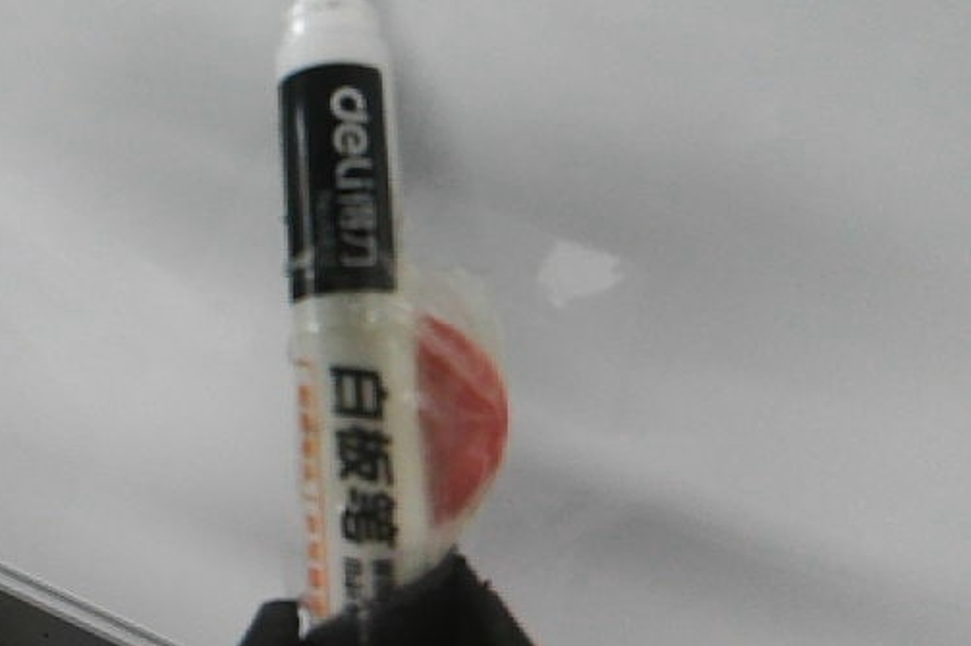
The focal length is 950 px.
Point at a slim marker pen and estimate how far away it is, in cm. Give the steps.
Pixel: (354, 334)
Opposite edges: (293, 295), (399, 290)
Apparent size = √((399 - 293)² + (295 - 290)²) = 106 px
Actual size ≈ 1.3 cm
Depth = focal length · actual size / apparent size = 950 · 1.3 / 106 = 11.7 cm
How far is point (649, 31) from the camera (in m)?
0.137
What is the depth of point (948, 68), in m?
0.125
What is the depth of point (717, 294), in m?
0.162
